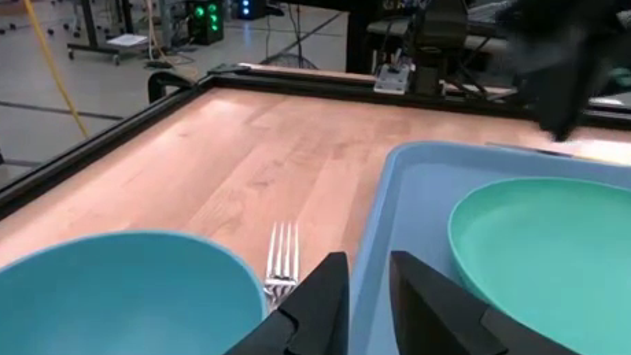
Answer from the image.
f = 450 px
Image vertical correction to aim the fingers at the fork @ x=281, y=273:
down
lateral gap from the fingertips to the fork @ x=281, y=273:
4.4 centimetres to the left
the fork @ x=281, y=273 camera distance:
35.3 centimetres
